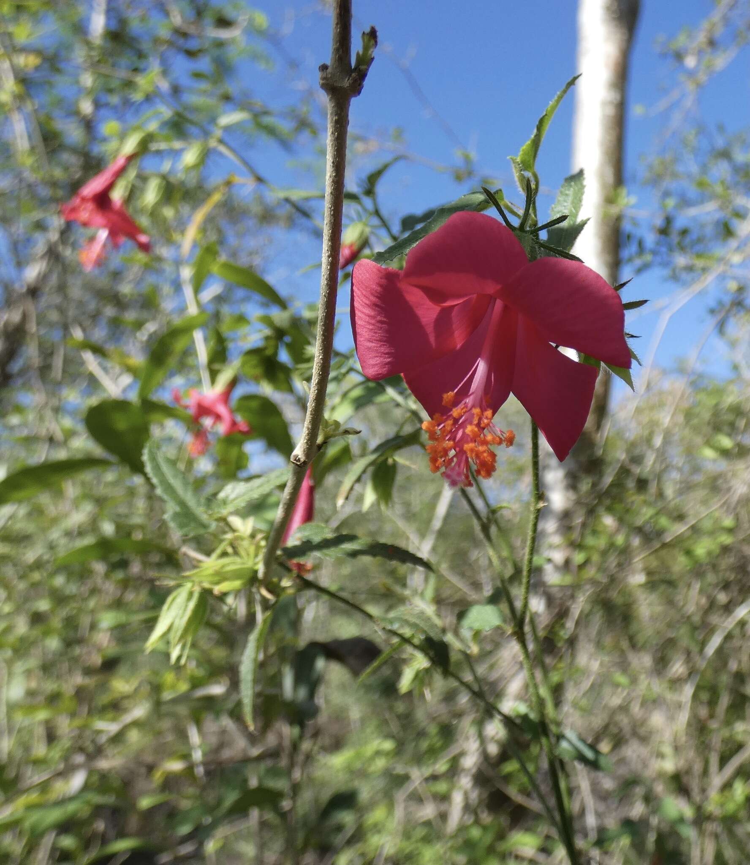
Question: Identify whichever of the pink hibiscus flower near [486, 339] and the hairy stem near [532, 528] lies farther from the camera.
[A] the hairy stem
[B] the pink hibiscus flower
Answer: B

Question: I want to know how far the green stem near [457, 681] is from the camera.
[A] 256 millimeters
[B] 150 millimeters
[C] 88 millimeters
[D] 437 millimeters
Answer: A

Question: Give me the width of the blurred pink flower near [103, 215], please.
[A] 47 millimeters
[B] 30 millimeters
Answer: A

